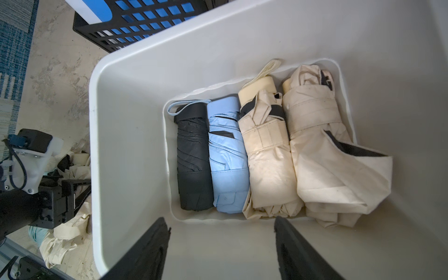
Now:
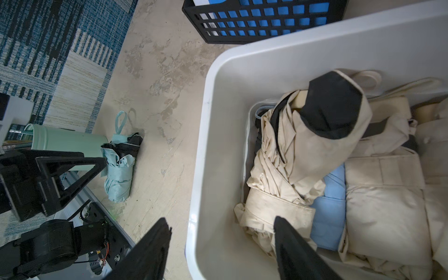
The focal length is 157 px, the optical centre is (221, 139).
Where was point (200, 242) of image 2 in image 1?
[108, 247]
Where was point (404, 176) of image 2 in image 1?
[272, 137]
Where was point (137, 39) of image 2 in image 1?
[43, 61]
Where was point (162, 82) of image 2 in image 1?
[80, 105]
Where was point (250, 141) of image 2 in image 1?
[170, 138]
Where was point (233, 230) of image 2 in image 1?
hidden
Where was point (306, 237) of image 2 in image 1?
[215, 209]
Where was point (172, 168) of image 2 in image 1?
hidden
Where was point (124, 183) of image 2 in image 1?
hidden
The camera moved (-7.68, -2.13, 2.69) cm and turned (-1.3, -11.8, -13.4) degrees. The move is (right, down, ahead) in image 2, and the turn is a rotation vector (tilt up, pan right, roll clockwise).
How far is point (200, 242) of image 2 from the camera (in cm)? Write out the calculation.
Same point in image 1: (108, 247)
Lens distortion: small, but non-square pixels can throw off triangulation
Estimated depth ≈ 15.1 cm
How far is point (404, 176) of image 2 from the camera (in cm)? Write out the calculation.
Same point in image 1: (272, 137)
Lens distortion: small
Corrected for the turn = (272, 137) rotated by (1.3, 11.8, 13.4) degrees = (310, 150)
Disparity in x = 310 - 404 = -94 px
Pixels from centre = 310 - 221 = 89 px
Depth = (focal length × move right - pixels from centre × move ahead) / disparity = (157 × (-7.68) - 89 × 2.69) / (-94) = (-1205.76 - 239.41) / (-94) = -1445.17 / (-94) = 15.4 cm
